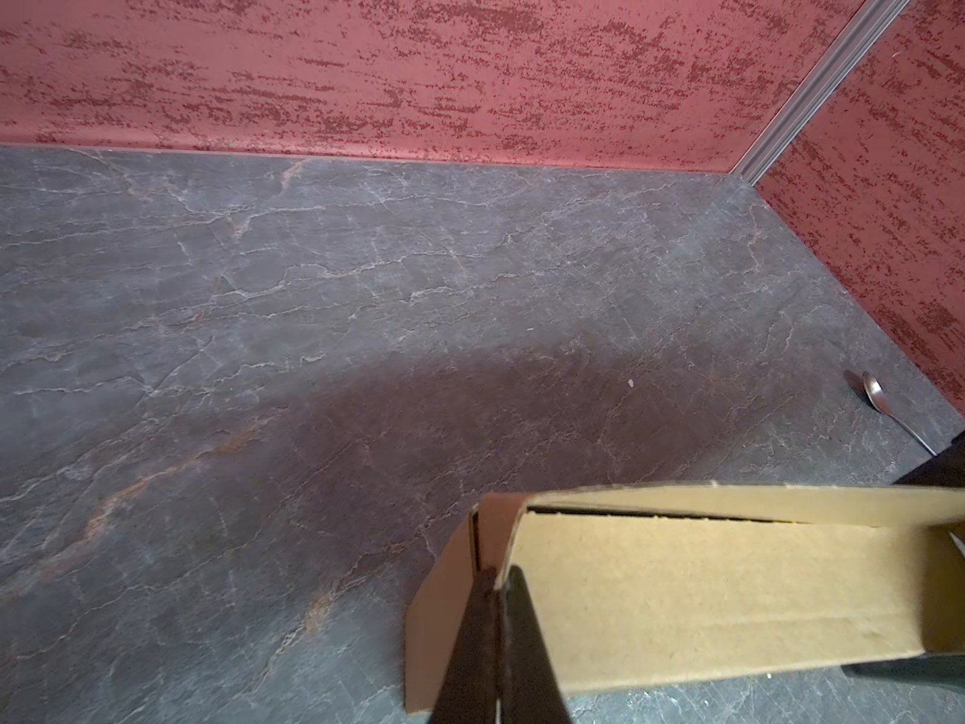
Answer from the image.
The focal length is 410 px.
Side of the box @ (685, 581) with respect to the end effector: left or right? That's right.
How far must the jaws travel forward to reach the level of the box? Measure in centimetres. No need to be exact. It's 2 cm.
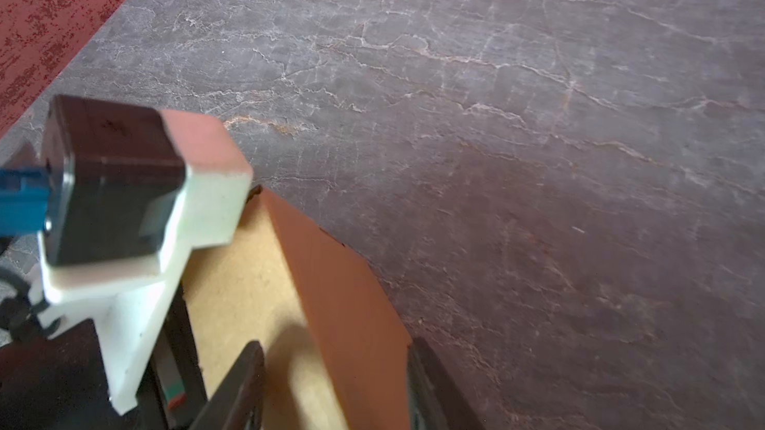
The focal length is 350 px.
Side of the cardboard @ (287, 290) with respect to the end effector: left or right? That's left.
